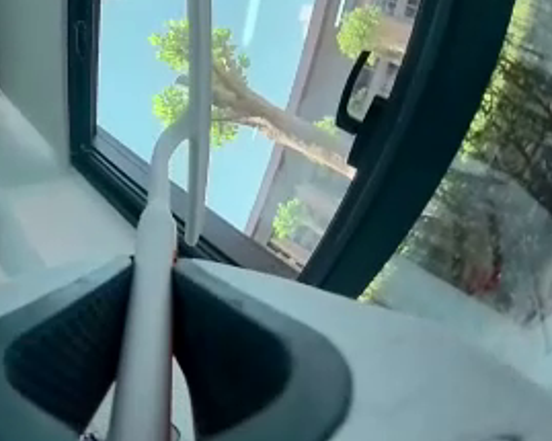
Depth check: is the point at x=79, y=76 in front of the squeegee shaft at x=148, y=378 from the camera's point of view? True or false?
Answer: False.
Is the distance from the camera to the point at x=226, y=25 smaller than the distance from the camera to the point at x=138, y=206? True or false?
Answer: True.
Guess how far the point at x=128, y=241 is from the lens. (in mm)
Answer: 706 mm.
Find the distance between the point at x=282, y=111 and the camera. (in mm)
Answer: 512 mm.
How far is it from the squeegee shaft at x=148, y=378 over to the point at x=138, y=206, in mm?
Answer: 717 mm.
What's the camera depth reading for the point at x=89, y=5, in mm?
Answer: 508 mm.
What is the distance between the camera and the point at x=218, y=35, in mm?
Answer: 482 mm.
